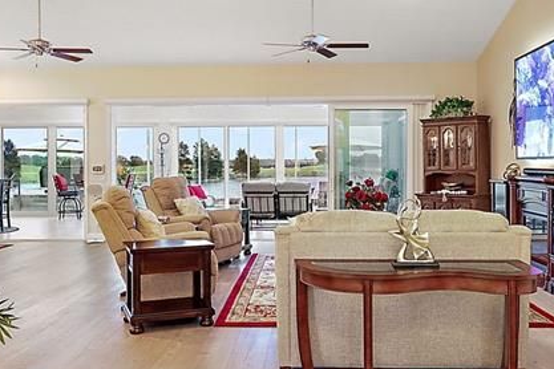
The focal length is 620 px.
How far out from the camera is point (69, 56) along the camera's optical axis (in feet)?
23.8

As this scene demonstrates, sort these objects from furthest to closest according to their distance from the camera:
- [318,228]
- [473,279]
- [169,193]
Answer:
[169,193] > [318,228] > [473,279]

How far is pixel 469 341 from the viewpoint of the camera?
10.8 feet

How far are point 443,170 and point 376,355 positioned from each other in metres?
5.68

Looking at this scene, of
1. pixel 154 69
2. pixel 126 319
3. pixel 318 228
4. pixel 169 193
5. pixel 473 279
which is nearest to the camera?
pixel 473 279

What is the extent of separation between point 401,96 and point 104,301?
568 centimetres

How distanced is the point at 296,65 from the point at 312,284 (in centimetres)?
684

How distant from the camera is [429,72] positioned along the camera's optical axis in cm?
935

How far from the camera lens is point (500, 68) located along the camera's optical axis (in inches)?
321

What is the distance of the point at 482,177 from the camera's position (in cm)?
841

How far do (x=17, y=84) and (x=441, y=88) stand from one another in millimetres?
6642

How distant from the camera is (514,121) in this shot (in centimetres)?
728

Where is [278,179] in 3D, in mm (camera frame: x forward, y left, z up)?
(12938, -35, 104)

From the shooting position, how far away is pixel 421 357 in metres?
3.32

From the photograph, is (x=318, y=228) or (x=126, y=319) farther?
(x=126, y=319)

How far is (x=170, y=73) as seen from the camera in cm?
967

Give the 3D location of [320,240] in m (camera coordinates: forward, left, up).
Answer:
(3.40, -0.24, -0.31)

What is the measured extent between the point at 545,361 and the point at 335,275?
1637 mm

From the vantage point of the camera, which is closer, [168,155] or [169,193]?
[169,193]

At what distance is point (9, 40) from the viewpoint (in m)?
8.61

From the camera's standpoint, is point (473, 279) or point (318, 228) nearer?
point (473, 279)

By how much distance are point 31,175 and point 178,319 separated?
10007 mm

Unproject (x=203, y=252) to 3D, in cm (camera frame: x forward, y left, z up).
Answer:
(472, 55, -52)
